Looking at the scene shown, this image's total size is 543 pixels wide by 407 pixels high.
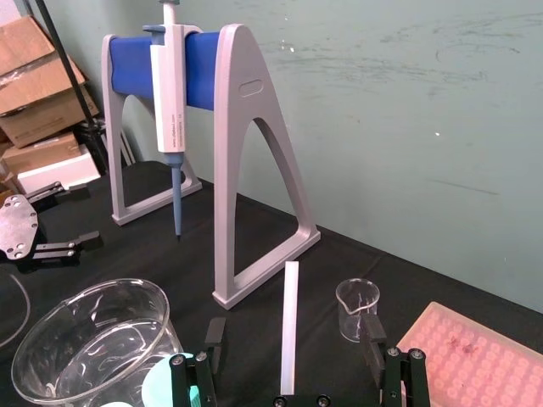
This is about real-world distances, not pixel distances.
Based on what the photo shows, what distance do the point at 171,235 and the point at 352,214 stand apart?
0.450 meters

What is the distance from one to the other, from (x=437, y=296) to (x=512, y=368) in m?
0.124

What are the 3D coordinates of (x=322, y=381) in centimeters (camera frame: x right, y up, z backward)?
(4.2, -15.2, -29.2)

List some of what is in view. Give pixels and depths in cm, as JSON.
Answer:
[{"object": "stirring rod", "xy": [288, 326], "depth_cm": 16.6}]

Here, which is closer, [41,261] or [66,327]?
[66,327]

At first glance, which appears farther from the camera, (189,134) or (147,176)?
(189,134)

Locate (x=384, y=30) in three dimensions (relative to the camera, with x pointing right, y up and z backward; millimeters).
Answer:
(182, 297, -549)

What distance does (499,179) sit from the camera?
1.758 feet

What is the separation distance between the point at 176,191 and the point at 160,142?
57 mm

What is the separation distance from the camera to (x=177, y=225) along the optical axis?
0.386 m

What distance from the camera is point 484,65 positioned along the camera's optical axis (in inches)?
18.82

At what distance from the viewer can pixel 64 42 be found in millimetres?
1603

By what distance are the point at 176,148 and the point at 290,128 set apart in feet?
1.636

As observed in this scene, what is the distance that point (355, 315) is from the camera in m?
0.295

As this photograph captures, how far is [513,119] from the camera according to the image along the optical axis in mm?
484

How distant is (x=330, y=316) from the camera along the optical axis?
13.77 inches

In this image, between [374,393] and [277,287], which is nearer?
[374,393]

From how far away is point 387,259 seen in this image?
0.413m
